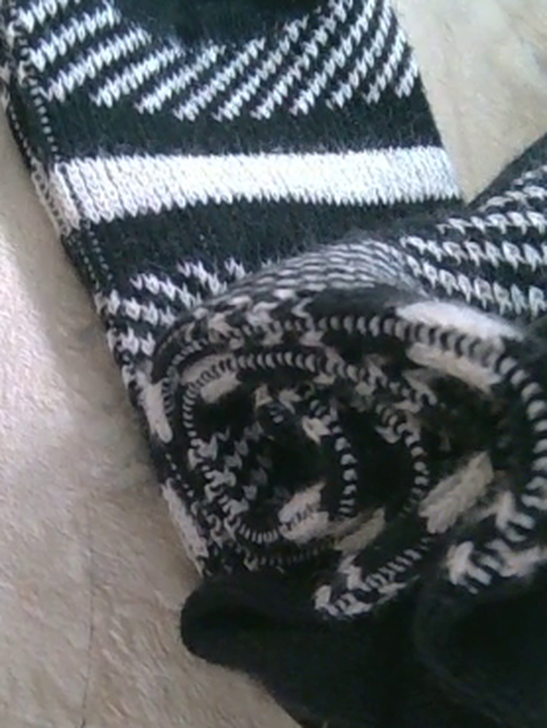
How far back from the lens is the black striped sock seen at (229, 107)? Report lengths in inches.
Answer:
Somewhere near 4.9 inches.
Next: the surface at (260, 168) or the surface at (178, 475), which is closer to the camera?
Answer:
The surface at (178, 475), I think.
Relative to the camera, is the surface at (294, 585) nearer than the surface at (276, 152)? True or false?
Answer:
True.
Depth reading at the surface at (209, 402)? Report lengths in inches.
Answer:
The depth is 3.5 inches.
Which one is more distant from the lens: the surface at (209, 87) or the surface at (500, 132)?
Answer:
The surface at (500, 132) sits farther back.
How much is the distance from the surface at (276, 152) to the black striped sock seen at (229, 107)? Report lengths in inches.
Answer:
I'd say 0.4 inches.
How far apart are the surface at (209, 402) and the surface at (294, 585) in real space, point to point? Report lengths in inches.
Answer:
Roughly 0.9 inches.
